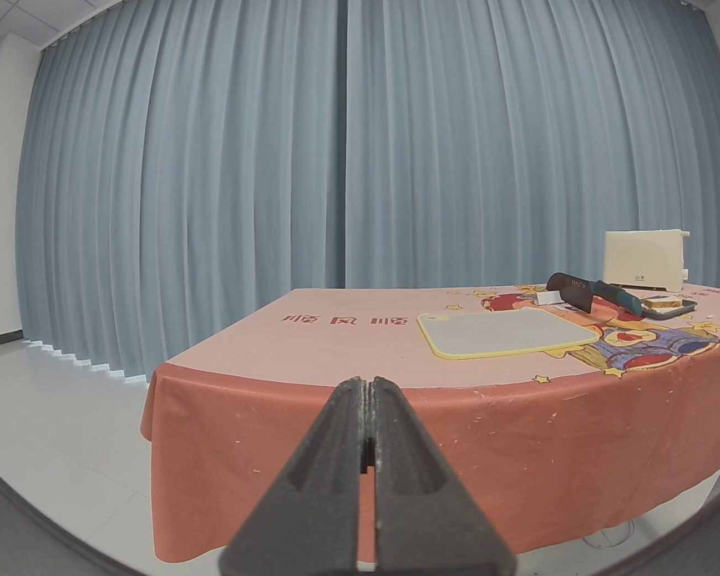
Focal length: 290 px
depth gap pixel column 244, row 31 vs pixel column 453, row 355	817 millimeters
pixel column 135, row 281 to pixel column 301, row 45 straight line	1601 millimeters
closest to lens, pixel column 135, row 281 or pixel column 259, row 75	pixel column 259, row 75
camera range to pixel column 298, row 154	1243 millimeters
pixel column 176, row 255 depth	1378 millimeters
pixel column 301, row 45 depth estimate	1154 millimeters
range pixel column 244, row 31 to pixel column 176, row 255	1347 millimeters
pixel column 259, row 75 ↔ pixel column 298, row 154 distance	511 millimeters
